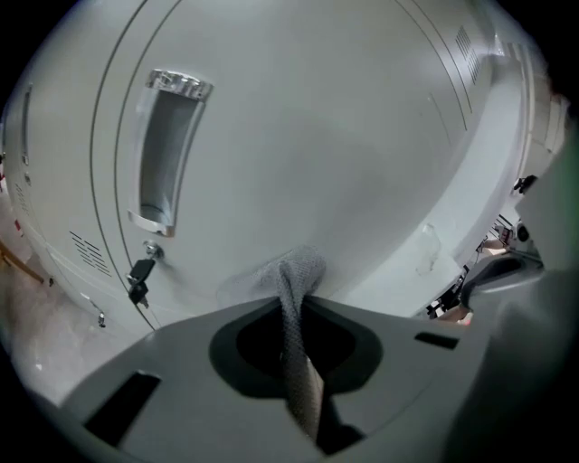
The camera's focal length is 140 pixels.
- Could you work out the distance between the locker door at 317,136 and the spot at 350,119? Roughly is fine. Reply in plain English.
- The vector from the locker door at 317,136 to the spot at 350,119 has a length of 2 cm.
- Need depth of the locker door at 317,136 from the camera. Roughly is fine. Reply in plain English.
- From the viewpoint of this photo, the locker door at 317,136 is 6 cm away.
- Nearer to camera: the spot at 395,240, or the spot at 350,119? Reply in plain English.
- Looking at the spot at 395,240 and the spot at 350,119, the camera sits closer to the spot at 350,119.
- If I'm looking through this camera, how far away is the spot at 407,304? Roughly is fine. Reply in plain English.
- The camera's distance to the spot at 407,304 comes out to 16 cm.
